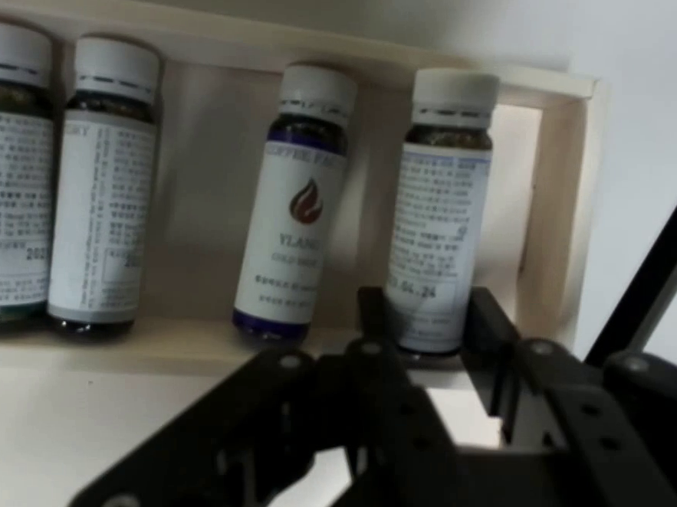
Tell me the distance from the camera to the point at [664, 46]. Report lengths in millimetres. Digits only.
198
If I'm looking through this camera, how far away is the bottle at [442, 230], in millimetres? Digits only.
150
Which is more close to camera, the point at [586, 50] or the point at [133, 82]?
point at [133, 82]
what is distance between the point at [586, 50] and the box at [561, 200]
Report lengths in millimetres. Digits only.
59
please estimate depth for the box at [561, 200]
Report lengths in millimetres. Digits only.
171
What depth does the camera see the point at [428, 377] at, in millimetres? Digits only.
160
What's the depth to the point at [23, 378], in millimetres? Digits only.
166
